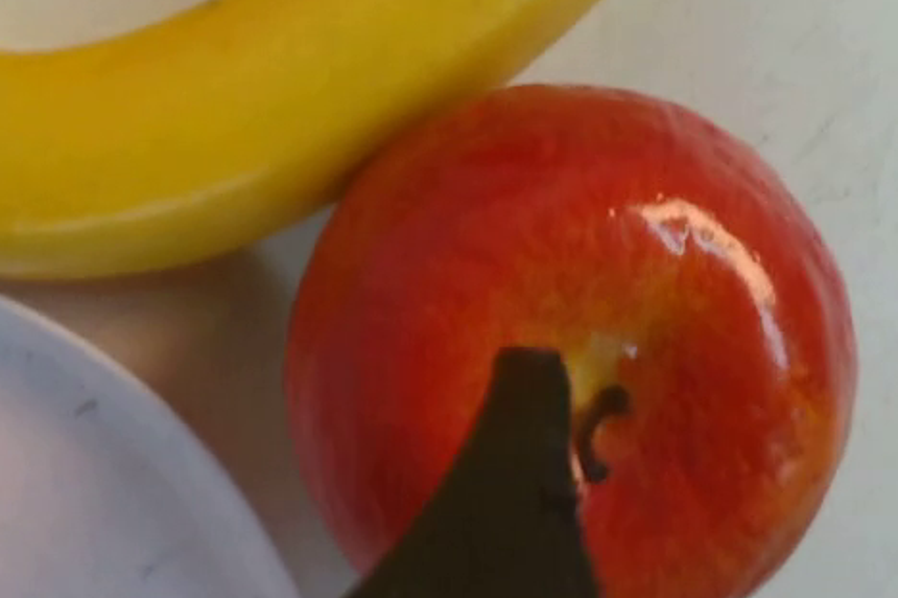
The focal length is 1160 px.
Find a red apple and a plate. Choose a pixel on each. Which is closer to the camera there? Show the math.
Red apple: at (591, 225), depth ≈ 13.9 cm
Plate: at (47, 505), depth ≈ 20.6 cm
Depths: 13.9 < 20.6
Closer: red apple
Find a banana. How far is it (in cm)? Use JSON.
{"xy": [165, 144], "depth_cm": 17.0}
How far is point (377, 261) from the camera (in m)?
0.145
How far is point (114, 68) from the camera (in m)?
0.176
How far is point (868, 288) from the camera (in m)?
0.203
